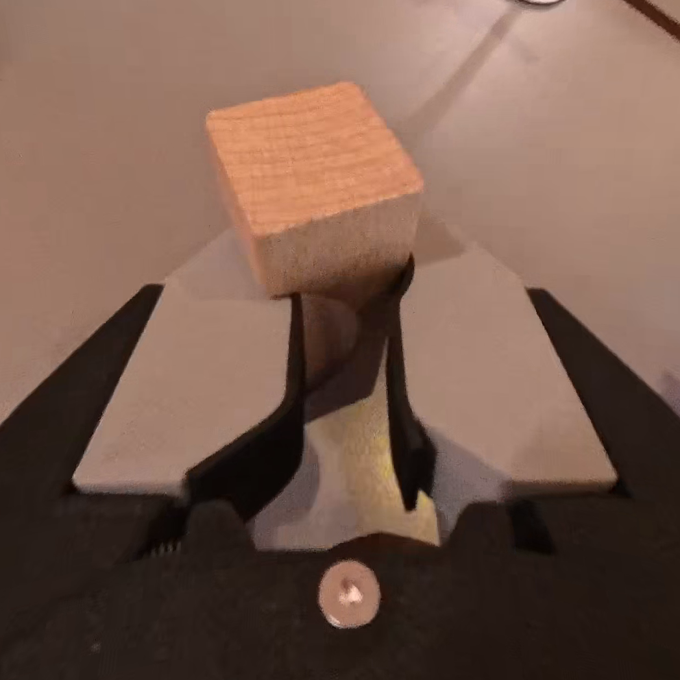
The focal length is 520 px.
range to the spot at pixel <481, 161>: 23.7 cm
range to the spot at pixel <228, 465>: 7.1 cm
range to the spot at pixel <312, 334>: 10.0 cm
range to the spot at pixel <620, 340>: 22.2 cm
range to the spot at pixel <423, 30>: 25.7 cm
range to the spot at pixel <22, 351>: 17.1 cm
